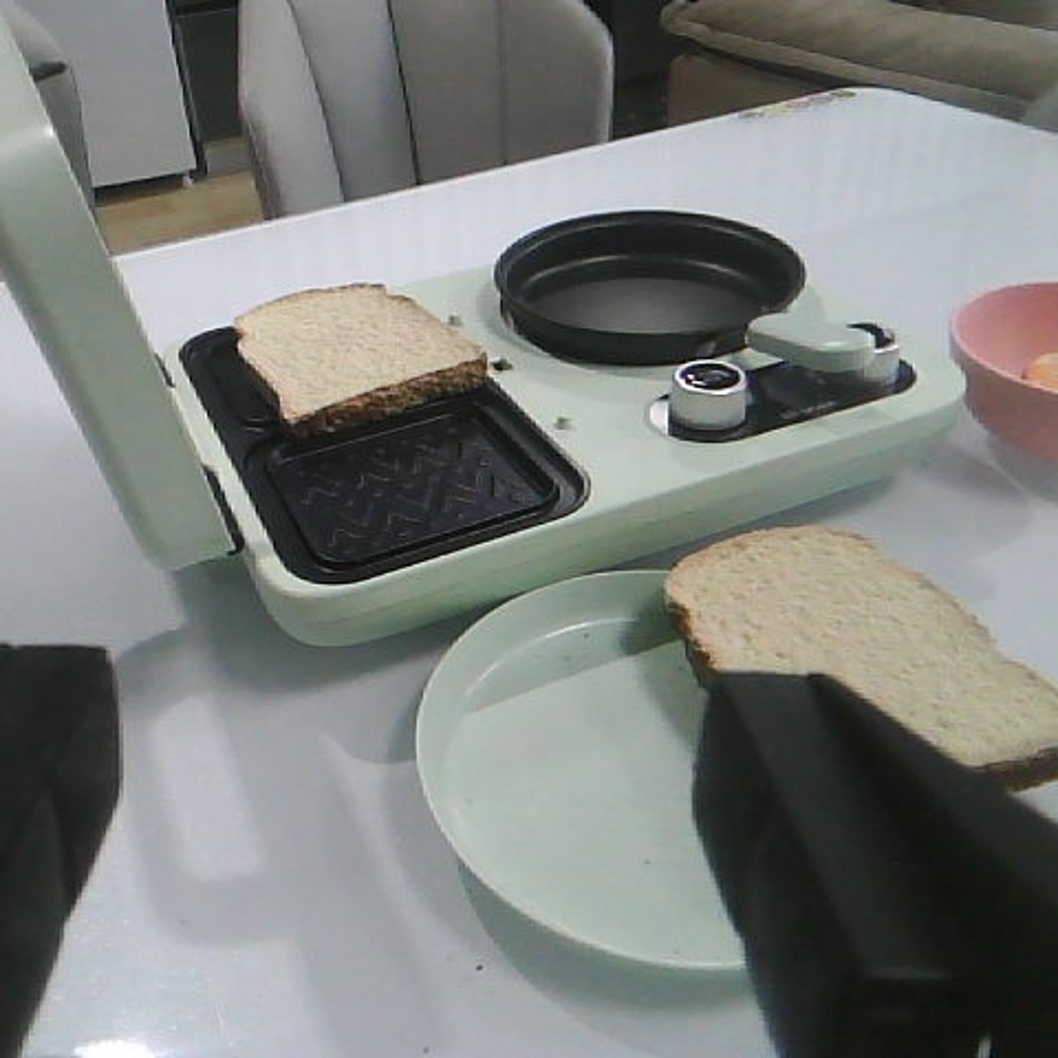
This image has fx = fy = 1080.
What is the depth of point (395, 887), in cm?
37.2
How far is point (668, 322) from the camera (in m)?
0.58
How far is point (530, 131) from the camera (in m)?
1.40
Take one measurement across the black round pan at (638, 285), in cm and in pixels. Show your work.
Physical size ≈ 15.8 cm
Opposite edges: (499, 288), (801, 288)
Size in pixels = 801 - 499 = 302 px
